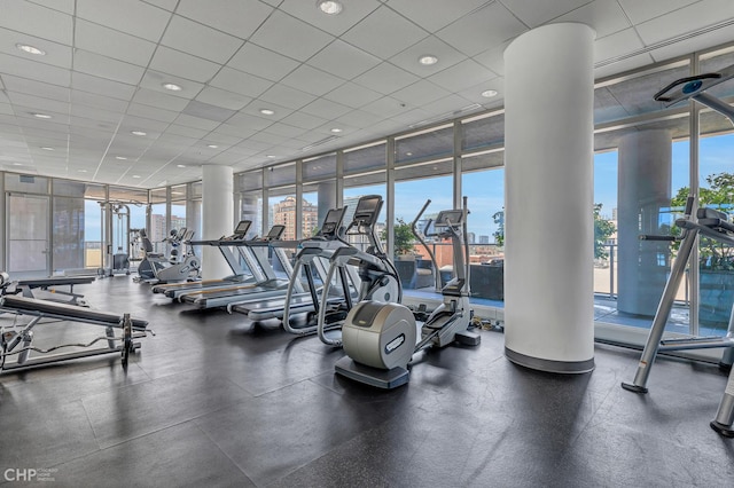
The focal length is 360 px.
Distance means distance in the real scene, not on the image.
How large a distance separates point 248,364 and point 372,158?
489 cm

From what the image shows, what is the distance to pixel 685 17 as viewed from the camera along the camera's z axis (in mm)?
3133

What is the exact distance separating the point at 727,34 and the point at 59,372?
696cm

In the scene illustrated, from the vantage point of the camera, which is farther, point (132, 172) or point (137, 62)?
point (132, 172)

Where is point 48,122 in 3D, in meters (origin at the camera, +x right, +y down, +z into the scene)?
(-5.12, -1.96, 5.84)

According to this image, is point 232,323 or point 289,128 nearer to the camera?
point 232,323

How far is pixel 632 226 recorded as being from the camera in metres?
4.30

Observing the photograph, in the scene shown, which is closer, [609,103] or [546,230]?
[546,230]

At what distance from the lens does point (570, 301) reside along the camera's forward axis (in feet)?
11.0

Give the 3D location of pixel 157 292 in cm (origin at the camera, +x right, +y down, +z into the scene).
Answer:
(-411, 96, 714)

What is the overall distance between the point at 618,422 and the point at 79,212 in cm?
1471

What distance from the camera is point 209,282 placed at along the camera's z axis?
7.64 m

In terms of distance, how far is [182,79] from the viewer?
4340 millimetres

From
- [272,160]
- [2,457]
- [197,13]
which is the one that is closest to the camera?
[2,457]

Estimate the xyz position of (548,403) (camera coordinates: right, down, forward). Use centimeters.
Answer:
(136, 120, 273)

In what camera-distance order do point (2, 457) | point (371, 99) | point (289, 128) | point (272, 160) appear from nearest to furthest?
point (2, 457)
point (371, 99)
point (289, 128)
point (272, 160)

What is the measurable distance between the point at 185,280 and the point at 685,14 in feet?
33.5

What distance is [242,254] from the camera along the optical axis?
722 centimetres

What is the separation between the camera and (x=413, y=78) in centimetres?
436

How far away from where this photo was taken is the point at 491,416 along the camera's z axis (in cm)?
252

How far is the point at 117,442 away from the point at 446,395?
223 centimetres

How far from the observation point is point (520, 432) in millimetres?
2312

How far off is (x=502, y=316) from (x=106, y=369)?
183 inches
